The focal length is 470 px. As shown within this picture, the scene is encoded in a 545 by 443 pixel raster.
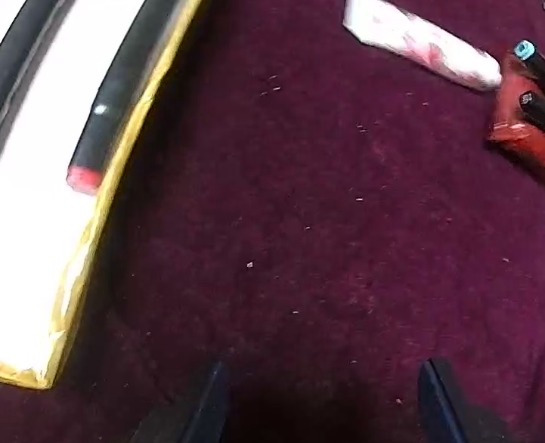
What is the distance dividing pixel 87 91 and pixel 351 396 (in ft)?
0.531

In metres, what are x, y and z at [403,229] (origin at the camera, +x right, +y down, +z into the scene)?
(0.062, 0.003, 0.216)

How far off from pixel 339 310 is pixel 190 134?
94 mm

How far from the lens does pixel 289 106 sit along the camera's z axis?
0.205 metres

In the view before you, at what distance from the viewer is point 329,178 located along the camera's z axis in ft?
0.672

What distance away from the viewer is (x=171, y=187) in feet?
0.573

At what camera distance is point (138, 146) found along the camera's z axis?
0.567 feet

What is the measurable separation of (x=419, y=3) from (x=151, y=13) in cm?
17.8

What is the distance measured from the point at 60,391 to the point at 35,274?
40 millimetres

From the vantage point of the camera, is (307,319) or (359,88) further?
(359,88)

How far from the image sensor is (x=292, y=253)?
189 mm

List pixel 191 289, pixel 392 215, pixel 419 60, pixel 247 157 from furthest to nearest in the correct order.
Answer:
1. pixel 419 60
2. pixel 392 215
3. pixel 247 157
4. pixel 191 289

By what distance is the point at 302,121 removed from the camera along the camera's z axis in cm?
20.6

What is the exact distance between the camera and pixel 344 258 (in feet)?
0.650

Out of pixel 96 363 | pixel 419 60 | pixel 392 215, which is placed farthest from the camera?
pixel 419 60

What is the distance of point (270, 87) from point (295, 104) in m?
0.014

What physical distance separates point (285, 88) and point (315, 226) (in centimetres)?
6.5

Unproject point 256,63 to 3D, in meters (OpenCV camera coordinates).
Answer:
(-0.008, -0.072, 0.203)

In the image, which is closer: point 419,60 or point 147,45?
point 147,45

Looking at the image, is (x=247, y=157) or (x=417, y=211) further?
(x=417, y=211)

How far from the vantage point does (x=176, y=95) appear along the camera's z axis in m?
0.184

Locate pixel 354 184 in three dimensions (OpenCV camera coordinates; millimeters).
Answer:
(37, -17, 210)

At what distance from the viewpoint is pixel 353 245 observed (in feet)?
0.662
